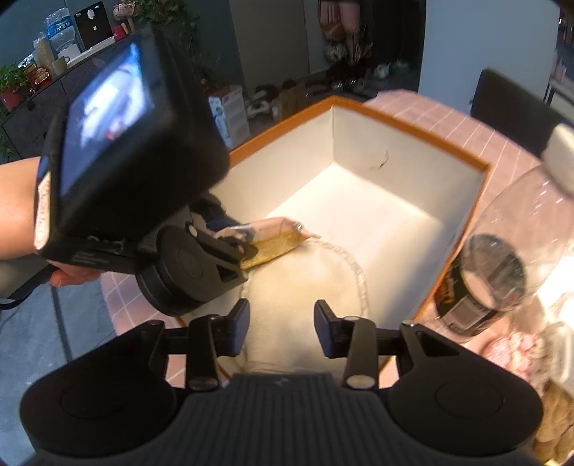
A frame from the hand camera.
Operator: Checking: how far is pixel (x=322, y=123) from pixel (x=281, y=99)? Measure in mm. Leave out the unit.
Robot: 1558
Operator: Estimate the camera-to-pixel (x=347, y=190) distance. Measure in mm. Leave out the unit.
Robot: 355
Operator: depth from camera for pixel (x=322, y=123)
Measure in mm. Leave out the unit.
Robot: 322
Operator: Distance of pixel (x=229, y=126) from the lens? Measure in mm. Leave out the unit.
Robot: 1566
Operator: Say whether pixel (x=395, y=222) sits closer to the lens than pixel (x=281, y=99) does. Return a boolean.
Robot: true
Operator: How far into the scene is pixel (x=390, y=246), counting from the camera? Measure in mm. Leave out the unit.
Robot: 295
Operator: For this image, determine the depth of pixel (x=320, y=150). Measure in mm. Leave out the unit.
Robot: 350
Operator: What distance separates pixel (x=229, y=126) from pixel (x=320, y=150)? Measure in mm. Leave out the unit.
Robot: 1415
